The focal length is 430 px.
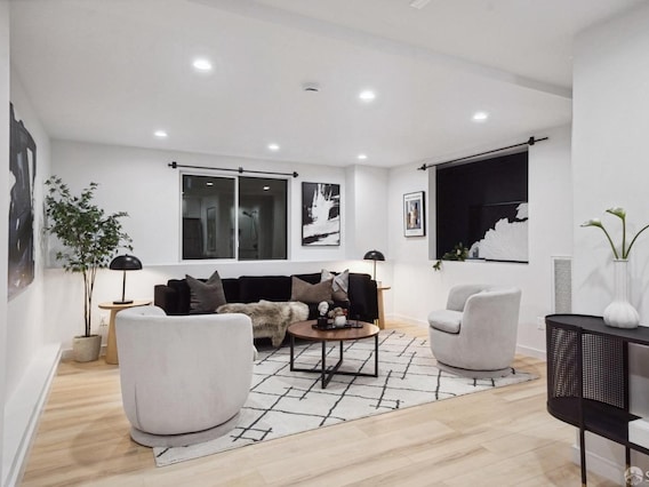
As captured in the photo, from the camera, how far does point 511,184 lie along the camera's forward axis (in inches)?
209

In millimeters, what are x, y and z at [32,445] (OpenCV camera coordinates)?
(-1816, 1256, 2705)

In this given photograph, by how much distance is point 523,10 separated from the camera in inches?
91.9

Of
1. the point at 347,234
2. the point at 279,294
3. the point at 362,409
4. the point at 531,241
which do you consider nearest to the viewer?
the point at 362,409

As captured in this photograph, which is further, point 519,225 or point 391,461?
point 519,225

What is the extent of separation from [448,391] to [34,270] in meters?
3.95

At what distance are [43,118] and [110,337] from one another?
7.58ft

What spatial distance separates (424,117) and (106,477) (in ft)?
12.4

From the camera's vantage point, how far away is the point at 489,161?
5614 mm

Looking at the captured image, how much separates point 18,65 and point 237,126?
76.3 inches

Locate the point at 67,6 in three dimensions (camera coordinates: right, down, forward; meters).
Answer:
(-1.34, -1.24, 2.26)

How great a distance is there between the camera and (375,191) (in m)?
6.89

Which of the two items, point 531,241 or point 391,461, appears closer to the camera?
point 391,461

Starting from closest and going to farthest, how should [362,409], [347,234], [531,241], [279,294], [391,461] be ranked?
[391,461] < [362,409] < [531,241] < [279,294] < [347,234]

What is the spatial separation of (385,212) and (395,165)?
31.0 inches

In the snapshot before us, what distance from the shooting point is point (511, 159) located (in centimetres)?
532

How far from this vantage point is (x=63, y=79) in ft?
10.6

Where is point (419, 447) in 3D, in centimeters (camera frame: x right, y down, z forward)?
(59, 127, 263)

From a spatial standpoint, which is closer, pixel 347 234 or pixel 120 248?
pixel 120 248

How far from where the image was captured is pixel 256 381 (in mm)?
3895

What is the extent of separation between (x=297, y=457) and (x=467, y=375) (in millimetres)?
2113

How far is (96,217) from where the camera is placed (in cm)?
471

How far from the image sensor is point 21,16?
2336mm
